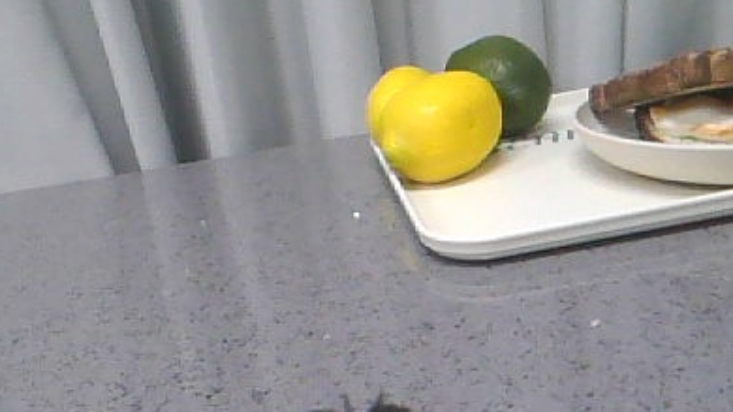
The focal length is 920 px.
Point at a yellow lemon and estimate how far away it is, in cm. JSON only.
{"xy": [438, 125], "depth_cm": 52.5}
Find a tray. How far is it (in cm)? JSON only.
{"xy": [544, 192], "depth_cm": 51.0}
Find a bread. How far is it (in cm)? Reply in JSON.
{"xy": [698, 70], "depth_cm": 47.0}
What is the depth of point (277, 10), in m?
0.72
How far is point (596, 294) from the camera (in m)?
0.38
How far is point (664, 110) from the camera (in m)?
0.51
